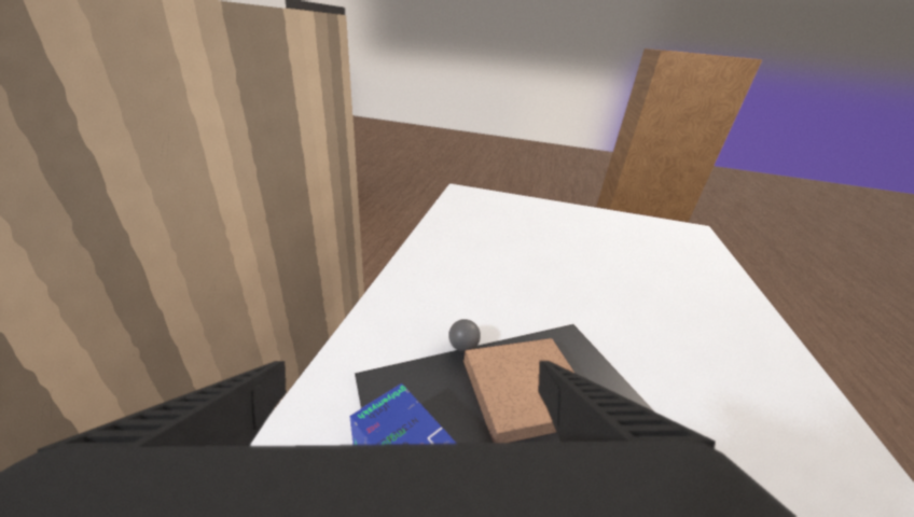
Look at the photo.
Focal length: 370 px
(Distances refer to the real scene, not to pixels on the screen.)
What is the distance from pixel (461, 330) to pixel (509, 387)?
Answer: 84 mm
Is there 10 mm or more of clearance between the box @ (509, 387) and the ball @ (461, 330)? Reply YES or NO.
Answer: NO
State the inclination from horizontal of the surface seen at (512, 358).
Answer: 0 deg
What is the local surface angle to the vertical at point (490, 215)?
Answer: 90 deg
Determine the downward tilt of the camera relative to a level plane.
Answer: 32 deg
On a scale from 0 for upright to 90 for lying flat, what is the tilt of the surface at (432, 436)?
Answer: 90 deg
